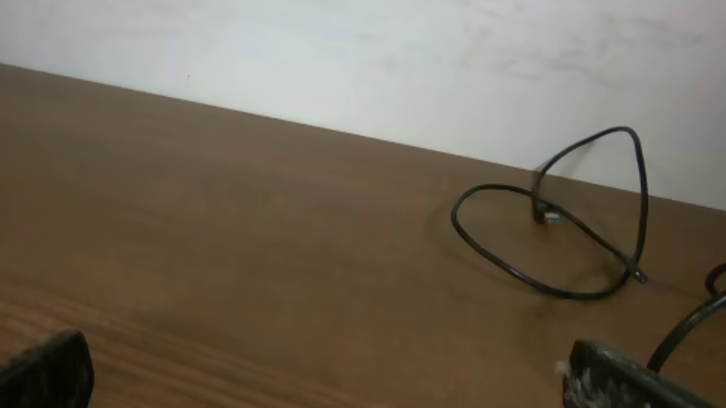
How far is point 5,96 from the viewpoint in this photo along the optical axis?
577mm

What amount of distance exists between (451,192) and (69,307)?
377 mm

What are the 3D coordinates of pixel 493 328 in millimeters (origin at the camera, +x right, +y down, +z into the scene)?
(95, 91, 367)

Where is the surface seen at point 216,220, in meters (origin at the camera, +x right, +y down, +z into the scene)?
(-0.130, 0.014, 0.425)

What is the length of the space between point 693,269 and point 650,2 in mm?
273

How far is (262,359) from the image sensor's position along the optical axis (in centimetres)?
30.8

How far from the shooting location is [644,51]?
1.751 feet

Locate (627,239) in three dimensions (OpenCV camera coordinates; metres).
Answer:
(0.267, 0.036, 0.509)

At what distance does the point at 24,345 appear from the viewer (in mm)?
285

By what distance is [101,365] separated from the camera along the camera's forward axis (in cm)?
28.3

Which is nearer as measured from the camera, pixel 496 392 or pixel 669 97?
pixel 496 392

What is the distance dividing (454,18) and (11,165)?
0.488 meters

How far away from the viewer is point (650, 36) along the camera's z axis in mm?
525

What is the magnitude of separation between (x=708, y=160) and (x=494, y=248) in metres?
0.316

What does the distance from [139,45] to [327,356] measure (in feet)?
1.703

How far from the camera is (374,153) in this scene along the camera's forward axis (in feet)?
1.950

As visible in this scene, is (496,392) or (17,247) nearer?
(496,392)

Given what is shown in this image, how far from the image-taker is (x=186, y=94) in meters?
0.650

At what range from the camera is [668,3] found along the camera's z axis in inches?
19.99

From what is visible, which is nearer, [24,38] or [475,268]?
[475,268]

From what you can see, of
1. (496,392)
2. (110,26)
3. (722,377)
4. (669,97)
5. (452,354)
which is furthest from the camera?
(110,26)

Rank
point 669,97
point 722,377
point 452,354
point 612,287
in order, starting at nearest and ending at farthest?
point 452,354
point 722,377
point 612,287
point 669,97

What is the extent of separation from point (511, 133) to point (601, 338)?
29.3cm
